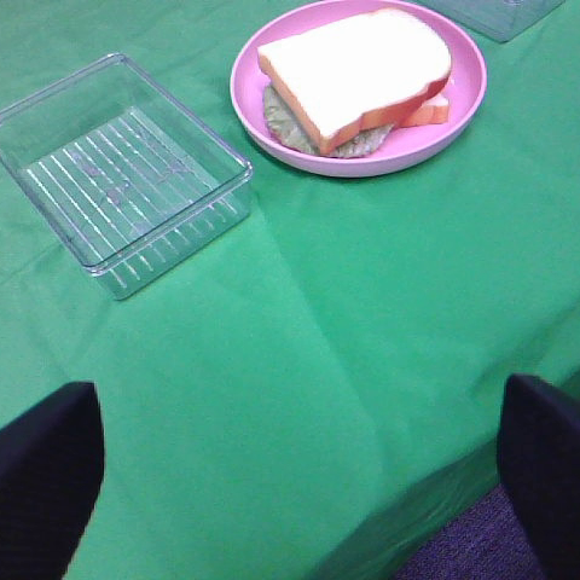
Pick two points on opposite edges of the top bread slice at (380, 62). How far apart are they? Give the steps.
Real span ≈ 13.7 cm
Opposite edges: (286, 103), (440, 37)
Span in pixels = sqrt((440 - 286)^2 + (103 - 37)^2) = 168 px
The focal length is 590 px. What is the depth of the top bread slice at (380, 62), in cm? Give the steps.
Depth = focal length * real span / span in pixels = 590 * 13.7 / 168 = 48.1 cm
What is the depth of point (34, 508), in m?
0.09
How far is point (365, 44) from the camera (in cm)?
49.4
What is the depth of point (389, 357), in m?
0.38
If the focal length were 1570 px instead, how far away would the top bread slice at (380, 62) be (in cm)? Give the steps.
Depth = focal length * real span / span in pixels = 1570 * 13.7 / 168 = 128.0 cm
